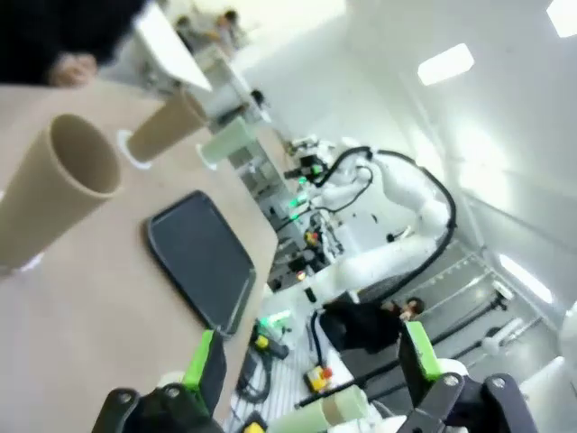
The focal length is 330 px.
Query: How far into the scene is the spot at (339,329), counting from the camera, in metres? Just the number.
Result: 3.04
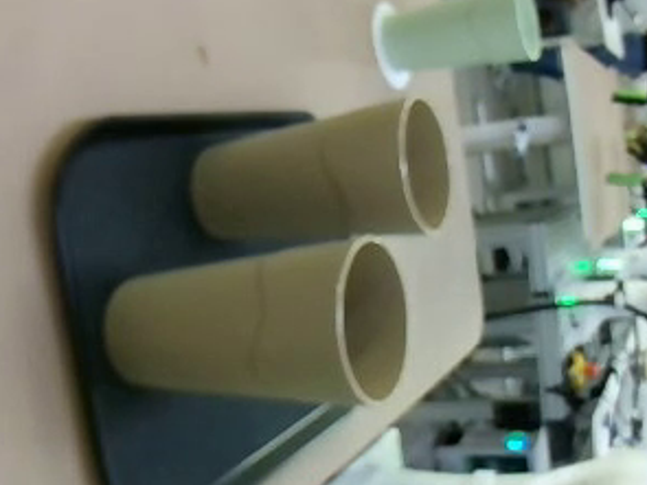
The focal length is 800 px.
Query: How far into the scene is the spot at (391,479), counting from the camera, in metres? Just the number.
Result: 1.00
